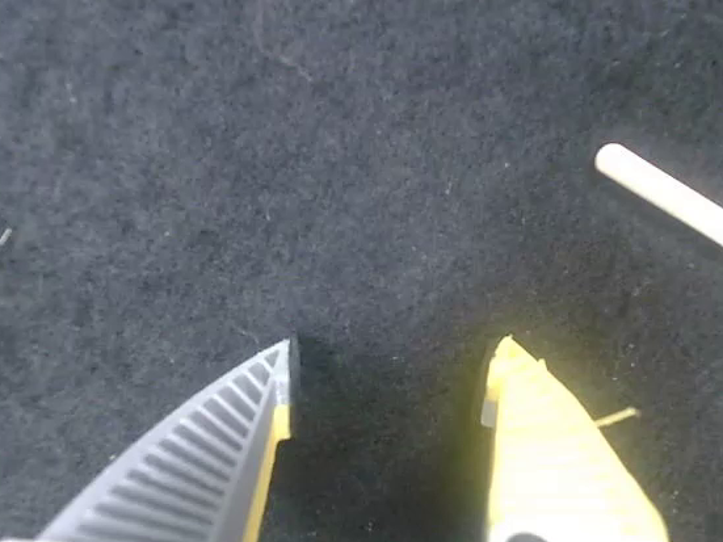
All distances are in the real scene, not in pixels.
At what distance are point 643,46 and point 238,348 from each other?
0.338ft

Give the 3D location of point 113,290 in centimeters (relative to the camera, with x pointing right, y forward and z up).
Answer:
(-5.1, 12.2, -0.4)

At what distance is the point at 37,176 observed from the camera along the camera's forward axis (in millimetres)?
117

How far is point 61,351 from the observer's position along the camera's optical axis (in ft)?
0.403

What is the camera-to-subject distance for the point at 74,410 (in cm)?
12.5

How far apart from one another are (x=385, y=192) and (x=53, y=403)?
3.24 inches

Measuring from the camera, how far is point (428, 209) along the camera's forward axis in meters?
0.123

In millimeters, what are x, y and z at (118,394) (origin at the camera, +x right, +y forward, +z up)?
(-51, 125, -26)

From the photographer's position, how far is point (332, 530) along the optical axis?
0.443 ft

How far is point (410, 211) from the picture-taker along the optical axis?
12.3cm

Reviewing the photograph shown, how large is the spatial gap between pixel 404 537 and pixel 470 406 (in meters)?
0.035

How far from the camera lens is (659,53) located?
12.2cm

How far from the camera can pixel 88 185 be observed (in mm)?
118

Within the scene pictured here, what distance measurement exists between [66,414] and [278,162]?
0.069 metres

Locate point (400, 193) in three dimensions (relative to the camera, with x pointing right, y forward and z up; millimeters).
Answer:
(8, 122, 16)

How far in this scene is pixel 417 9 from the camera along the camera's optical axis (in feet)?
0.382

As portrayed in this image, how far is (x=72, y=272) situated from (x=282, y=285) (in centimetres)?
4.2

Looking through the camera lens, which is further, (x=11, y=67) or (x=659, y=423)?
(x=659, y=423)
